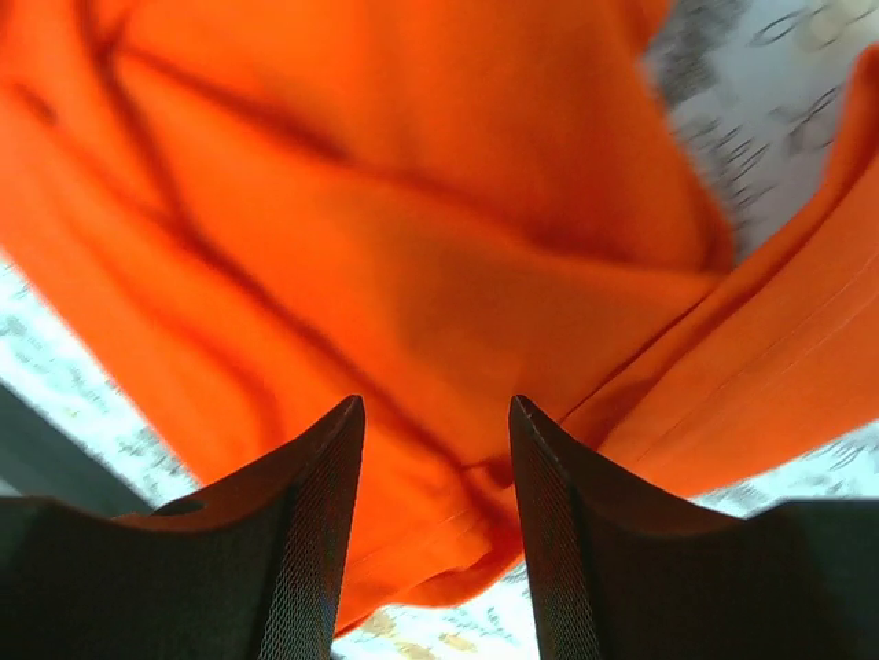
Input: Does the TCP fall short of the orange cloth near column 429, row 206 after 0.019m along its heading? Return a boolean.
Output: true
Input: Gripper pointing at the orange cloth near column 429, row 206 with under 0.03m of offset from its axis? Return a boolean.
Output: false
